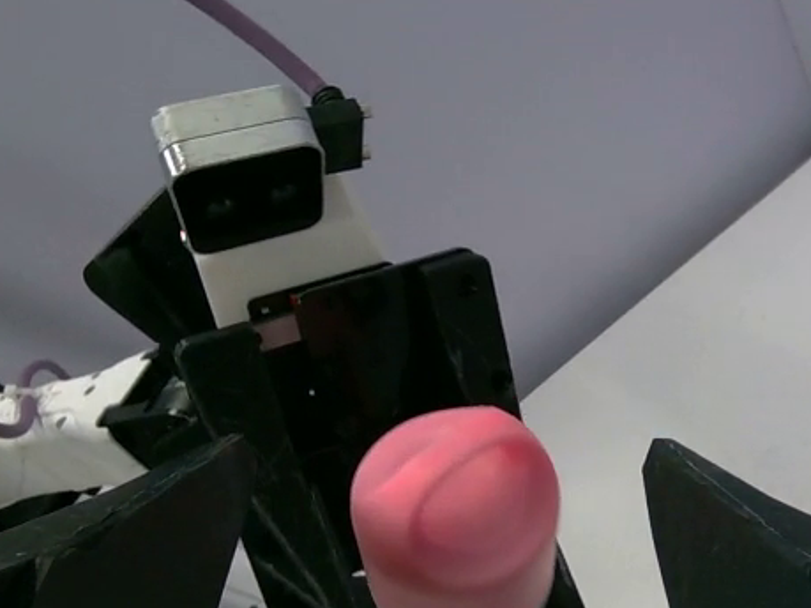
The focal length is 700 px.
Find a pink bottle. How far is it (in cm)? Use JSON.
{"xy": [453, 495], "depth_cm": 13.2}
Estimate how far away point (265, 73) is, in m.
0.636
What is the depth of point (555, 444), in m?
0.734
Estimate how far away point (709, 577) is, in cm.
10.8
